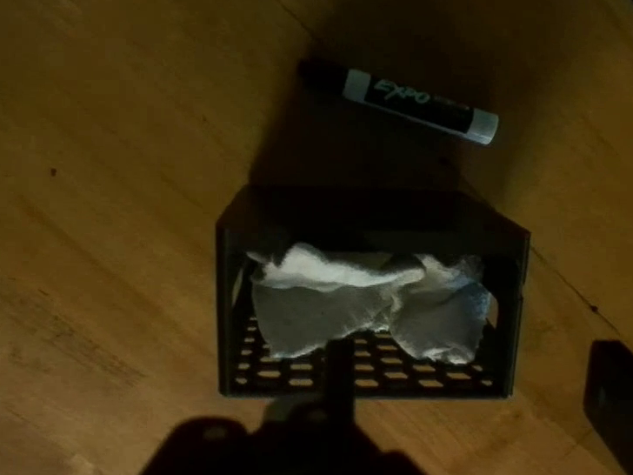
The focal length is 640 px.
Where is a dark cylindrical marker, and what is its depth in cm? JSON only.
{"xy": [373, 91], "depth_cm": 36.5}
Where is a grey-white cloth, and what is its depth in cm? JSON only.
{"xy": [326, 296], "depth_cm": 30.9}
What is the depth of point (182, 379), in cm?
42.3
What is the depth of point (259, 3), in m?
0.364
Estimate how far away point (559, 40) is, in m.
0.382
